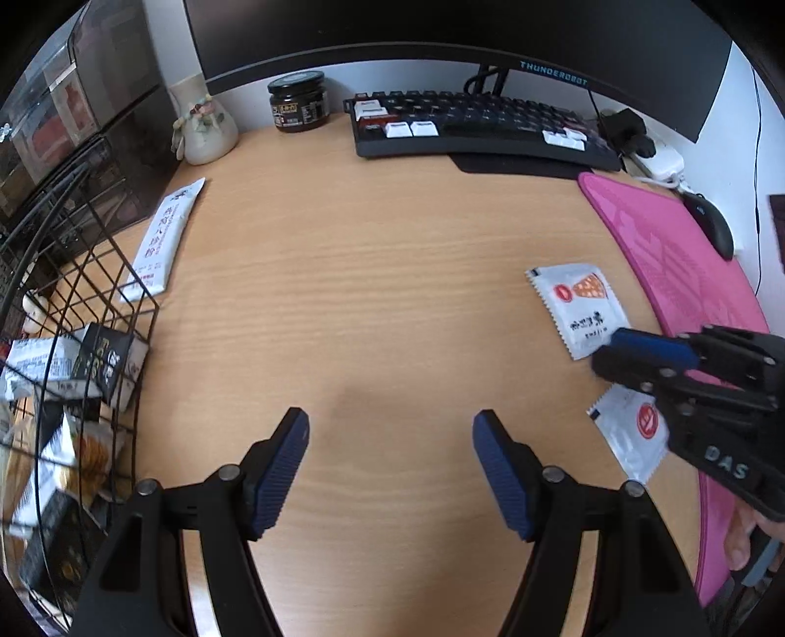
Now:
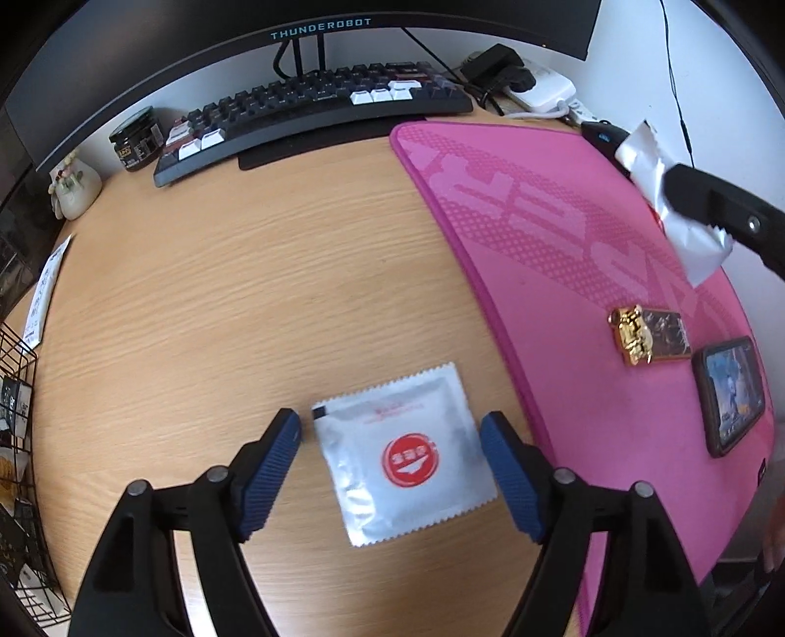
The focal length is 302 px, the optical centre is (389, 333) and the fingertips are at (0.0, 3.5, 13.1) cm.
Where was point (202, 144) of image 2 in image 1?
[414, 130]
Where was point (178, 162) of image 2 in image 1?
[384, 139]
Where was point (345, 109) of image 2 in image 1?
[540, 144]
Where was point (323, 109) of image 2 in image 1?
[523, 138]
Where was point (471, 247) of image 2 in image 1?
[656, 292]
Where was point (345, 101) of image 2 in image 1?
[539, 137]
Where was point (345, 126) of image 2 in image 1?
[540, 160]
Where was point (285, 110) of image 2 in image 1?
[491, 127]
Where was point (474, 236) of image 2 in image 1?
[654, 284]
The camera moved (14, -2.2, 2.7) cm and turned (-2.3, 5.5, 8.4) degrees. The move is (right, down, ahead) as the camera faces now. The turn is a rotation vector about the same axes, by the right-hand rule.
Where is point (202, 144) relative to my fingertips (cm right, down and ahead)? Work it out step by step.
Match in image 1: (414, 130)
Lens distortion: too large to triangulate
Depth by eye ≈ 19.0 cm
Right of the camera ≈ -16.6 cm
Down from the camera ≈ -16.8 cm
From the fingertips = (right, down, depth) − fingertips = (-16.6, -16.8, 19.0) − (0.0, 3.5, 13.1) = (-16.6, -20.3, 5.9) cm
Is that point where the fingertips would close? no
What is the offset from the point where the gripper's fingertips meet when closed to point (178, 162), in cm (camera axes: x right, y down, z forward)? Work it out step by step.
Match in image 1: (384, 139)
Lens distortion: too large to triangulate
Depth by eye ≈ 18.6 cm
Right of the camera ≈ -18.7 cm
Down from the camera ≈ -15.1 cm
From the fingertips = (right, down, depth) − fingertips = (-18.7, -15.1, 18.6) − (0.0, 3.5, 13.1) = (-18.7, -18.6, 5.5) cm
Is that point where the fingertips would close? no
